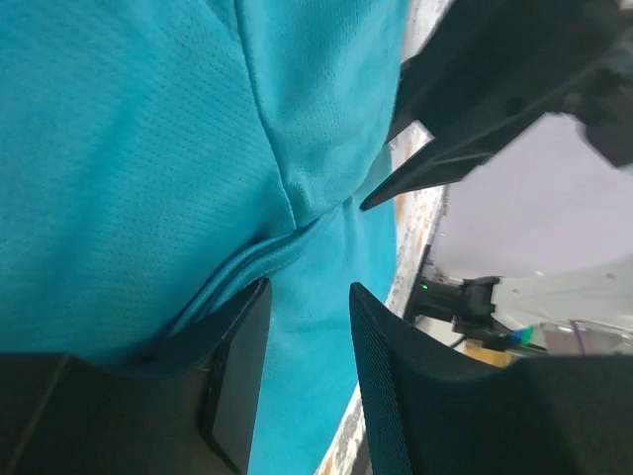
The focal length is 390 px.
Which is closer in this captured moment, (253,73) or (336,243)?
(253,73)

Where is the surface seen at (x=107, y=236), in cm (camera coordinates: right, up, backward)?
(-4.4, 0.1, -8.4)

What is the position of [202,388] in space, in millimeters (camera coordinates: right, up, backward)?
(-18, -25, -65)

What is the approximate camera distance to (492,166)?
2.469 feet

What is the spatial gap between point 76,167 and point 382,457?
0.278ft

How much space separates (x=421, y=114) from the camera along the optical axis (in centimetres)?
21.4

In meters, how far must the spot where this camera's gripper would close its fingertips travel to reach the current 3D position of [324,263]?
0.04

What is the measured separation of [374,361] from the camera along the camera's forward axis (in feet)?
0.28

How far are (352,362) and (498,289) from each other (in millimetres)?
415

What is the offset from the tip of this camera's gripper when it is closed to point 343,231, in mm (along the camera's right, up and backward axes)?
(19, 23, -47)

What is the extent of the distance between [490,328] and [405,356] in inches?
22.76

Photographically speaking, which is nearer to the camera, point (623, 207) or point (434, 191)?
point (434, 191)

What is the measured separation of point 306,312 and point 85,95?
13.2cm

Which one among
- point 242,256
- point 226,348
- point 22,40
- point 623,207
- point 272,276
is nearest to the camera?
point 22,40

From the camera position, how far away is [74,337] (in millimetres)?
83

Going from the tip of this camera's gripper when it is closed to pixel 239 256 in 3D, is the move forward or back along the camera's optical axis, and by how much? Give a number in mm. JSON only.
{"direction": "back", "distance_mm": 23}

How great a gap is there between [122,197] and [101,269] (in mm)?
17

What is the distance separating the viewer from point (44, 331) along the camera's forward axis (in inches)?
3.02

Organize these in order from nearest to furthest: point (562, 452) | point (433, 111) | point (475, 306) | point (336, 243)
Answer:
point (562, 452) < point (336, 243) < point (433, 111) < point (475, 306)

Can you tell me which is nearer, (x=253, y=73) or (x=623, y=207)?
(x=253, y=73)

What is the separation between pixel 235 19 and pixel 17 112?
0.06 m

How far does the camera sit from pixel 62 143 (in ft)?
0.24

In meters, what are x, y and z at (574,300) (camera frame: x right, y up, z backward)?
(0.332, -0.074, -0.480)

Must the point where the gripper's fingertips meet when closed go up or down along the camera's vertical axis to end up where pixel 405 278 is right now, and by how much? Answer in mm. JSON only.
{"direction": "down", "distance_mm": 31}

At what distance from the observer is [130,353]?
0.318 ft

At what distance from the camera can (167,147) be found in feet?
0.30

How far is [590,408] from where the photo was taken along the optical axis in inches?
1.20
